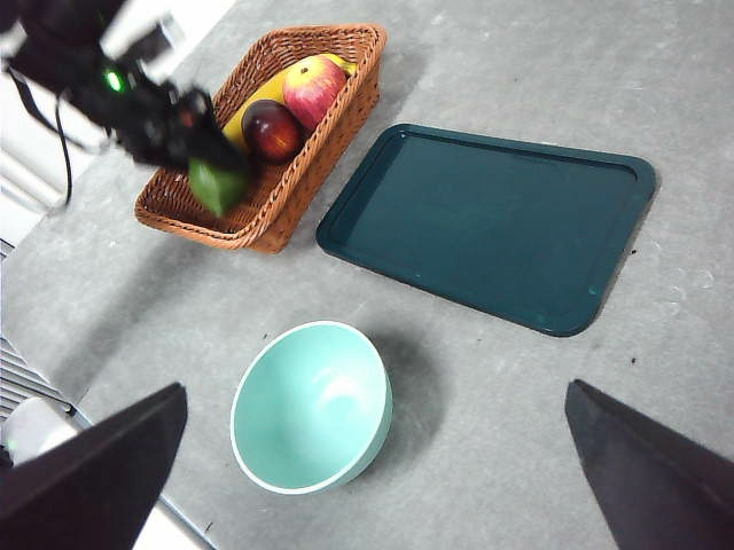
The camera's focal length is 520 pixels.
* **basket position in the image:** x=291, y=171
* **measured depth of the spot at x=436, y=232 (inches):** 17.8
* **the dark teal tray at x=486, y=224 distance from lens (inches):** 17.2
